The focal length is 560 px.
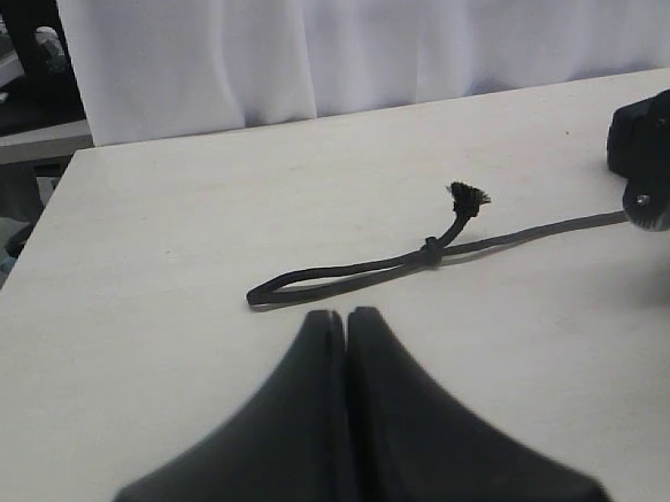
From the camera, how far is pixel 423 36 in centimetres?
64.0

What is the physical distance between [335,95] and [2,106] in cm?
43.4

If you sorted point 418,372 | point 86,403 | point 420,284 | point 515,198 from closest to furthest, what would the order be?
point 418,372, point 86,403, point 420,284, point 515,198

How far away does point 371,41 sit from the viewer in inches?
25.04

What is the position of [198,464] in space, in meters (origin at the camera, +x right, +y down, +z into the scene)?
(-0.015, 0.023, 0.063)

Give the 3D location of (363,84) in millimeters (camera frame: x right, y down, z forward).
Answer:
(34, -198, 665)

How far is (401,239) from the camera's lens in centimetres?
46.1

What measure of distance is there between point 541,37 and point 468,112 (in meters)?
0.132

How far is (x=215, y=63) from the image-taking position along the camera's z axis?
0.611 metres

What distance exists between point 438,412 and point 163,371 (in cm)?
32.2

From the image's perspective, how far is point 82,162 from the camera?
24.72 inches

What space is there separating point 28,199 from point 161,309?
0.426 metres

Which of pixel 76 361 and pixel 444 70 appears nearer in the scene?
pixel 76 361

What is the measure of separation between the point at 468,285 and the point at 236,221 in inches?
8.42

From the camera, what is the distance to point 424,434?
0.070 m

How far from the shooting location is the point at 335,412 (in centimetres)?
8.0

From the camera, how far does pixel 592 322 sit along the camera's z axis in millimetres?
370

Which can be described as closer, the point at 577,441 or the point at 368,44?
the point at 577,441

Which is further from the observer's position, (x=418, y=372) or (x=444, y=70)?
(x=444, y=70)

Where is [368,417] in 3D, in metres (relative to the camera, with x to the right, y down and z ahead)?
(0.005, 0.023, 0.079)

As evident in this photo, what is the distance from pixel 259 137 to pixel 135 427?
15.37 inches

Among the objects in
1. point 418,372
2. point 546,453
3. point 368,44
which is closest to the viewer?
point 418,372

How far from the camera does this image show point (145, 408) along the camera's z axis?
13.62 inches
